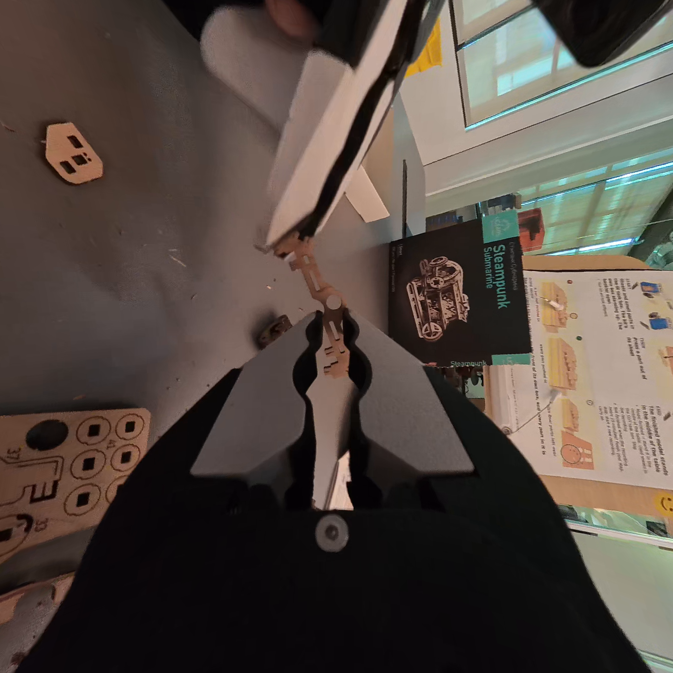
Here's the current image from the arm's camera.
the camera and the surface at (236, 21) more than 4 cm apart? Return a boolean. True
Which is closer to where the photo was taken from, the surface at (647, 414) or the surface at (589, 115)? surface at (647, 414)
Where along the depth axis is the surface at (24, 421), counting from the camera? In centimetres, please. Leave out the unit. 9.3
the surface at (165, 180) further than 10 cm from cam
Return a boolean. True
